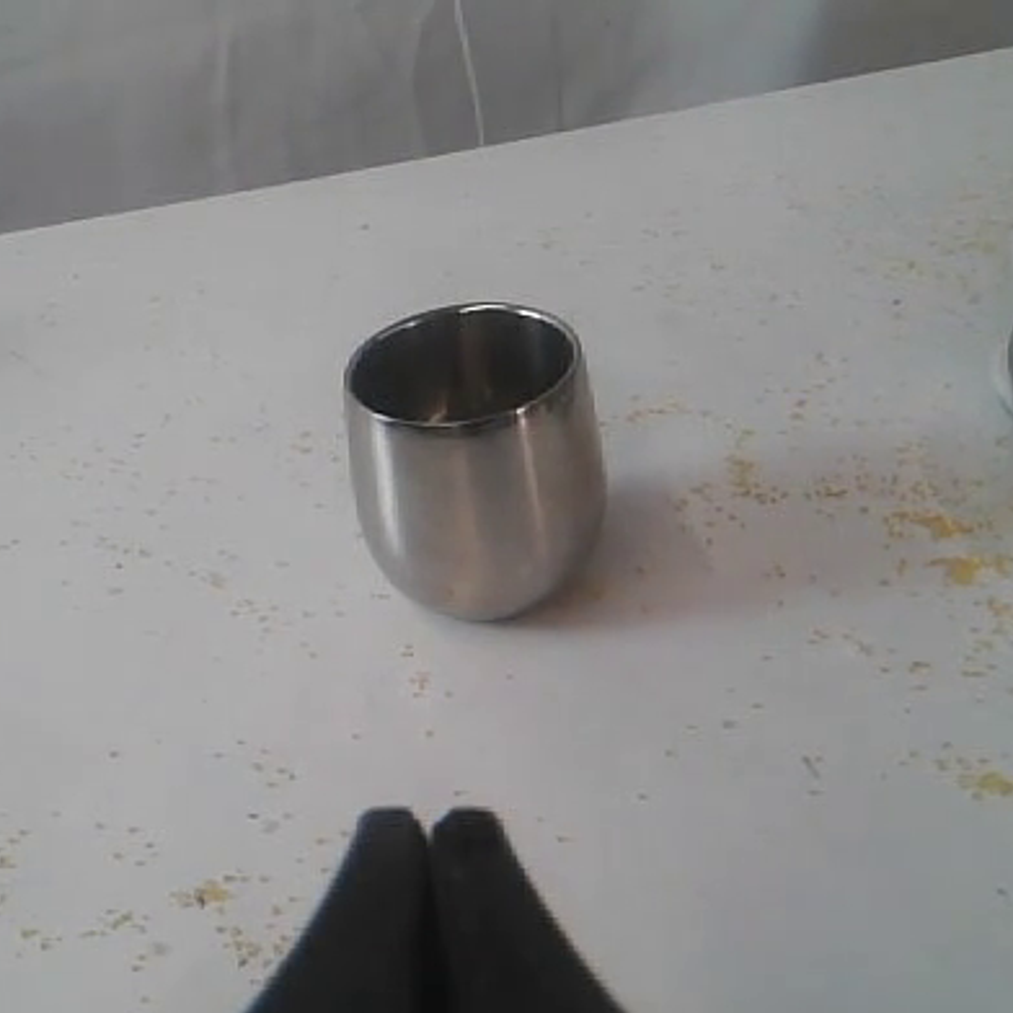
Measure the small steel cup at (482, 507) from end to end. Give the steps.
True size ≈ 9.4 cm
Opposite edges: (454, 309), (498, 618)
Size in the image = √((498 − 454)² + (618 − 309)²) = 312 px
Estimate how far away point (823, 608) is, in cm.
35.8
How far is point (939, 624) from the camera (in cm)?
34.7
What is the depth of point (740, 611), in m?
0.362
